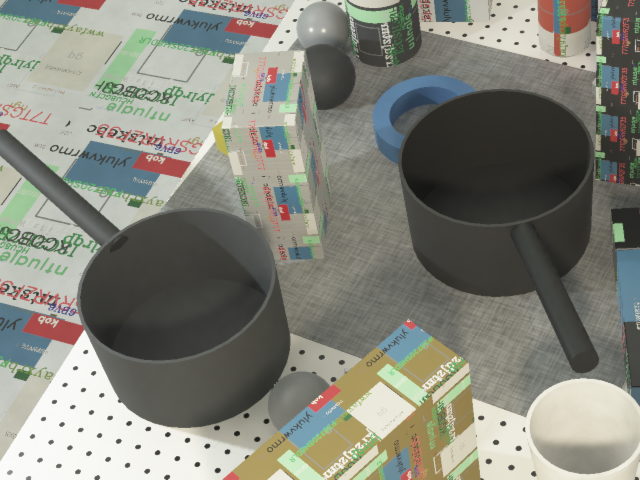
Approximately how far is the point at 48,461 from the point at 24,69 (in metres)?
1.741

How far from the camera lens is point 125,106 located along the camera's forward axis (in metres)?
2.675

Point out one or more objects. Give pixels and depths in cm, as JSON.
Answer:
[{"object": "box", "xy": [278, 152], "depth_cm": 118.5}]

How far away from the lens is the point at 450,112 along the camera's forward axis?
1273 mm

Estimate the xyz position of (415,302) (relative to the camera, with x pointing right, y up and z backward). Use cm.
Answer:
(8.5, -5.6, -123.5)

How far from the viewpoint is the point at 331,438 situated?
3.145ft

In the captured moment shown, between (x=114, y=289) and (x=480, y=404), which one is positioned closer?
(x=480, y=404)

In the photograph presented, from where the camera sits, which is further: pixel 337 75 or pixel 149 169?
pixel 149 169

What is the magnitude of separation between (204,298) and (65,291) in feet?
3.790

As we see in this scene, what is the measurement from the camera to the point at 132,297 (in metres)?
1.260

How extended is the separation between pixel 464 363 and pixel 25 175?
482mm

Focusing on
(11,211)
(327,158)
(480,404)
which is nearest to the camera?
(480,404)

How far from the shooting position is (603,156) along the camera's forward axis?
4.186 feet

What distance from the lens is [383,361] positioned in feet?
3.269

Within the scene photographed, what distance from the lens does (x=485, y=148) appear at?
1.315 meters

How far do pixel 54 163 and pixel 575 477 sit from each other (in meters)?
1.791

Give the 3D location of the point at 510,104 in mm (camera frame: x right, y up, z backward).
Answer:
(175, 124, -1273)

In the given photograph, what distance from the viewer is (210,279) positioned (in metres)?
1.283
